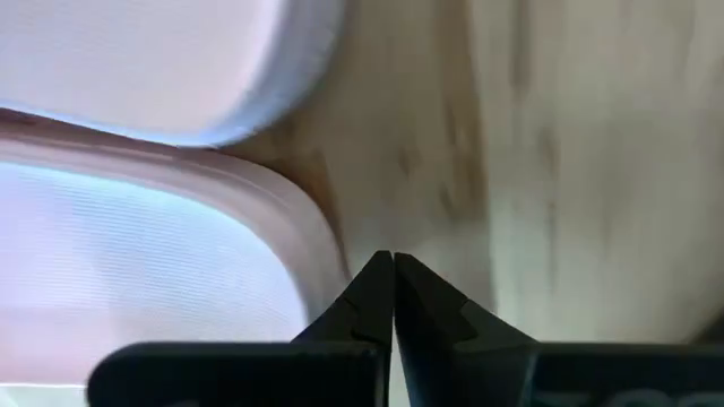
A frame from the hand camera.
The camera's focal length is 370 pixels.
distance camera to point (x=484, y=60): 0.088 m
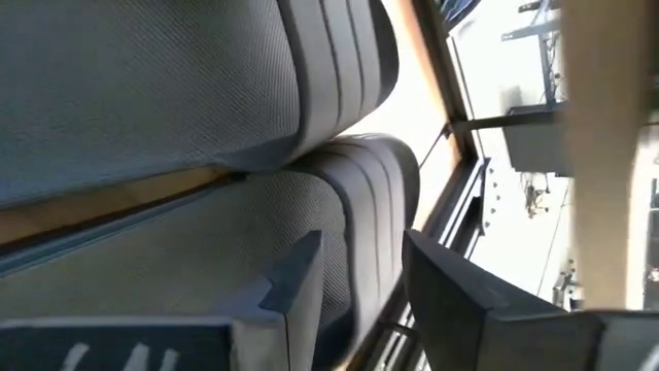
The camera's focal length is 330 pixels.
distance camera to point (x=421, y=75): 0.298 m
